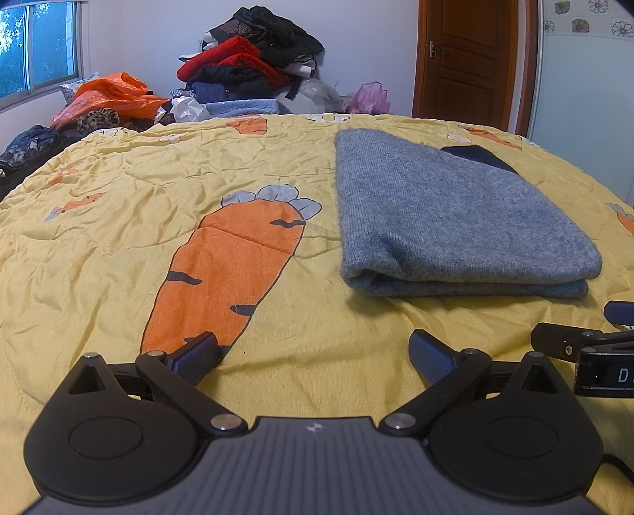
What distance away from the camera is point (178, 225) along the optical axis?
0.24m

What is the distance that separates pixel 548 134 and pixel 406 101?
137.9 cm

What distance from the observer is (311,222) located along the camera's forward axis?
241 millimetres

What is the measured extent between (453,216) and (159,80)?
9.395 feet

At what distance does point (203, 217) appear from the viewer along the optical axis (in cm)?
25.1

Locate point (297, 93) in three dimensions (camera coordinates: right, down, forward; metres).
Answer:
(-0.102, -1.097, 1.696)

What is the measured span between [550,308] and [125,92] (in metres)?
1.16

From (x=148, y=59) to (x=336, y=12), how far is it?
1.69 metres

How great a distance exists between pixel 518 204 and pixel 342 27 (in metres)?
2.36

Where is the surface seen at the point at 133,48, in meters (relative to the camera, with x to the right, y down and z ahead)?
(-1.663, -1.981, 1.808)

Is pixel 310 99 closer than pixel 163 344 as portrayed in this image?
No

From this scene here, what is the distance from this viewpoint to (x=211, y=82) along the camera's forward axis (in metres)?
1.44

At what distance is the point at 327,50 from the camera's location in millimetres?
1881

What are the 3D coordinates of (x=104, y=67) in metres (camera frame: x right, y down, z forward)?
(-1.879, -1.761, 1.706)

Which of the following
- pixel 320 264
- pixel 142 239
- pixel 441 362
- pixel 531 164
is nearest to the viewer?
pixel 441 362

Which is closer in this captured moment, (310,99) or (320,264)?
(320,264)

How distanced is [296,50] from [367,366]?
2169 millimetres

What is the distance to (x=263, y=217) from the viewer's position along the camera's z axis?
24.9cm

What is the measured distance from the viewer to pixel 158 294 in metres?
0.17

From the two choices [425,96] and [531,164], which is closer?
[531,164]

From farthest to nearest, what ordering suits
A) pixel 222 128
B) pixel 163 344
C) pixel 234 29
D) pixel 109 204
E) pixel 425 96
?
pixel 425 96 > pixel 234 29 > pixel 222 128 > pixel 109 204 > pixel 163 344

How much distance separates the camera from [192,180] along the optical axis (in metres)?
0.32

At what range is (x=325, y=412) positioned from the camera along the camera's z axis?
11.8 centimetres
